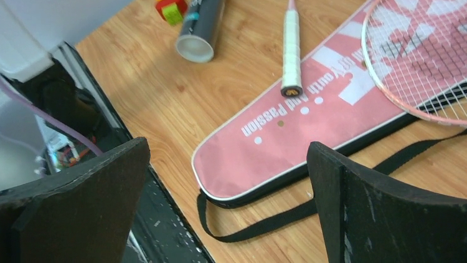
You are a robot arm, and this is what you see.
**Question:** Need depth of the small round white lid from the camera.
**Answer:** Somewhere near 18.3 inches.

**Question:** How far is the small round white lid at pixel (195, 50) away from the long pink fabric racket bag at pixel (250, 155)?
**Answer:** Just about 8.6 inches.

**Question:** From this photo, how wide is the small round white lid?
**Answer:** About 2.6 inches, judging by the image.

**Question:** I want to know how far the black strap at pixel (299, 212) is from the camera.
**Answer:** It's about 12.3 inches away.

